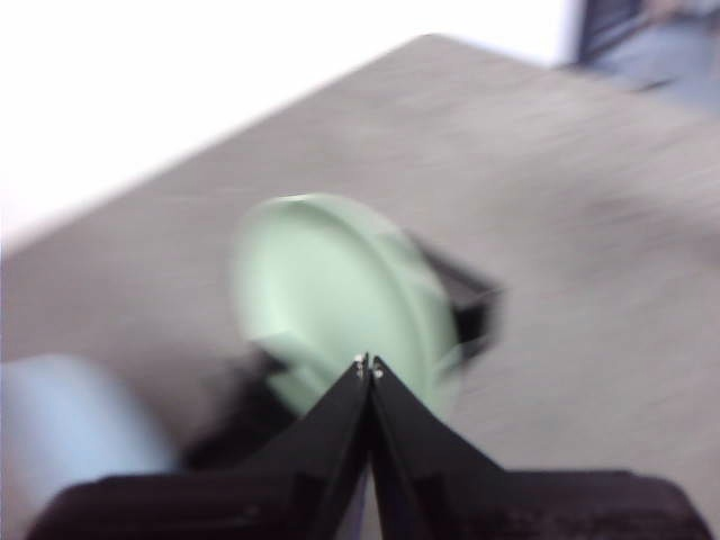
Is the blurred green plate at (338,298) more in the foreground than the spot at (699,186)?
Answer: Yes
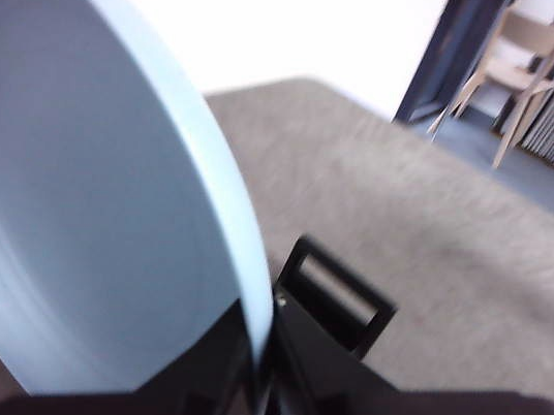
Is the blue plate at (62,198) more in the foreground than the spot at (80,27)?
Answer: No
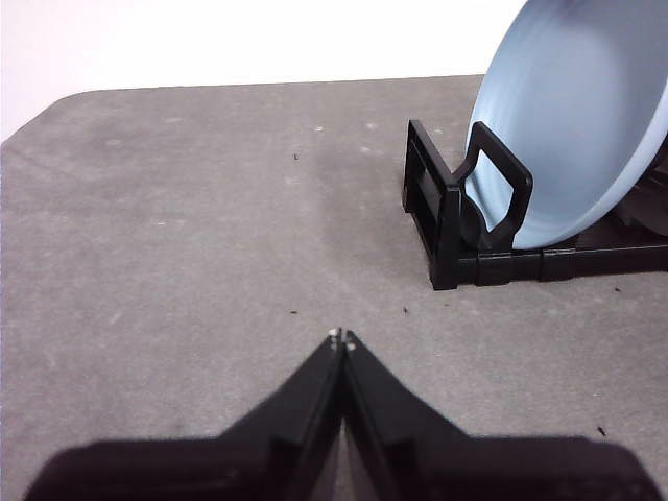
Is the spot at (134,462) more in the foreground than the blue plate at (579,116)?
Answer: Yes
